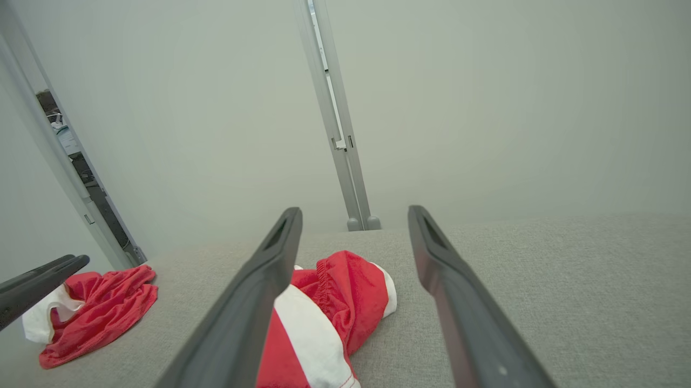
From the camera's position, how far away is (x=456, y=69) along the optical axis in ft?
2.093

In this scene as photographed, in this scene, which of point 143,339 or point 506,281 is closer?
point 506,281

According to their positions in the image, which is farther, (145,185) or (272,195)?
(145,185)

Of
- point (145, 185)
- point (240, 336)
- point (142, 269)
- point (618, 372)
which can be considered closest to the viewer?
point (240, 336)

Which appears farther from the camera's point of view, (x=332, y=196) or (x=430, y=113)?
(x=332, y=196)

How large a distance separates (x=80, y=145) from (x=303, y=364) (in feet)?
4.390

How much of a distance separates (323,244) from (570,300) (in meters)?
0.352

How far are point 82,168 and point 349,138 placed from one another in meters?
1.114

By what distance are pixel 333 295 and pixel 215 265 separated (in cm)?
32.1

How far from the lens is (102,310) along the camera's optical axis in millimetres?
392

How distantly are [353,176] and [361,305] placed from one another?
0.566 metres

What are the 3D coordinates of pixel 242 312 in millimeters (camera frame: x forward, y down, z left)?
(67, 30, 26)

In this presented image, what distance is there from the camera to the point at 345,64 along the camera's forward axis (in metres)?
0.694

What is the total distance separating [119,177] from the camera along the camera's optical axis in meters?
1.034

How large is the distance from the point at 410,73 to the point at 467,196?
368 mm

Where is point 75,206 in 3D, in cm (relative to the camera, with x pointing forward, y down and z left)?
(82.2, 4.3, 86.6)

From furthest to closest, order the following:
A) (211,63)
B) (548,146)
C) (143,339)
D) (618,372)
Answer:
(211,63) → (548,146) → (143,339) → (618,372)

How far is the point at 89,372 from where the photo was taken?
12.76 inches

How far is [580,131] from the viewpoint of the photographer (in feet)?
2.046

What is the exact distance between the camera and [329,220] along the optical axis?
2.928ft

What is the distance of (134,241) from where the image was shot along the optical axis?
115.7cm

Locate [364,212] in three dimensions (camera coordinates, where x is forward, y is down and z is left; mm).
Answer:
(852, 61, -61)

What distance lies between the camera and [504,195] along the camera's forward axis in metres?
0.723
